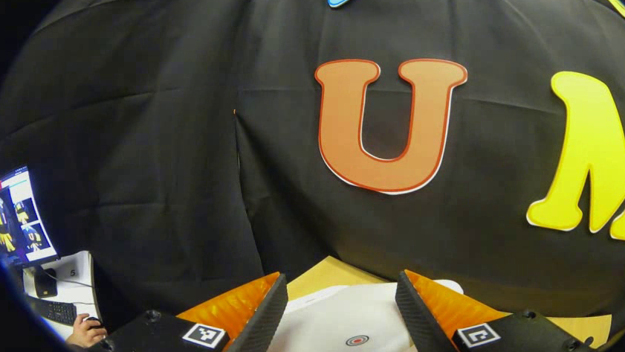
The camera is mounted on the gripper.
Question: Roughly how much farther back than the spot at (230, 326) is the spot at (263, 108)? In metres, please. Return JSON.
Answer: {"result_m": 0.494}

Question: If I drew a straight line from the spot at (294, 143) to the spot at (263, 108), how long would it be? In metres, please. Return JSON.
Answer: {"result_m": 0.140}

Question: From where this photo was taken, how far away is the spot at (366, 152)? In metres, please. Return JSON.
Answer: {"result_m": 0.440}

